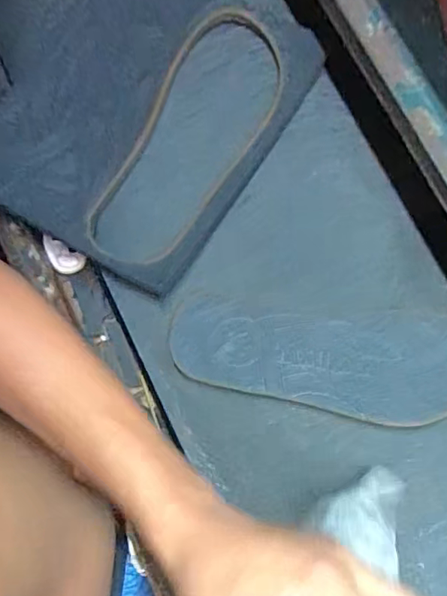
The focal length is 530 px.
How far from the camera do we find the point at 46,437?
0.333 metres

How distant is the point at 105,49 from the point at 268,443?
1.584ft

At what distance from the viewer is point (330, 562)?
8.97 inches

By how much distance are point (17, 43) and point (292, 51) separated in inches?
12.47

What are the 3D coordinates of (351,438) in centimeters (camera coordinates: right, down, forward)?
(12.5, 13.9, 48.5)

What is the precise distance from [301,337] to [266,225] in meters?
0.132

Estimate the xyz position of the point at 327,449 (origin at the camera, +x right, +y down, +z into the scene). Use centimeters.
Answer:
(10.3, 15.0, 48.6)

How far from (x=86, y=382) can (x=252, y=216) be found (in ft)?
1.035

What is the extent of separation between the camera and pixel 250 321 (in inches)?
21.24

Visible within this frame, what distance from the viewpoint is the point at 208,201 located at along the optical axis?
0.598 metres

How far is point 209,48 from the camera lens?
673mm

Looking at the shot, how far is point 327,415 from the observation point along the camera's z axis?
1.628 feet

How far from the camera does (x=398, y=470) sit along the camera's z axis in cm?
46.7

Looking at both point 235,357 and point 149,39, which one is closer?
point 235,357

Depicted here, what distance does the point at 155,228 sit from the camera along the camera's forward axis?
580 millimetres

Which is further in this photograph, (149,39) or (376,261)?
(149,39)

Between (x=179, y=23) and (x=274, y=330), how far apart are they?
1.255 feet

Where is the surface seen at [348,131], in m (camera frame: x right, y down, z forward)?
(0.139, -0.166, 0.616)

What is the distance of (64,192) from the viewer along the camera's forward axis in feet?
1.991

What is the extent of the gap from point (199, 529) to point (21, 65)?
0.609 m
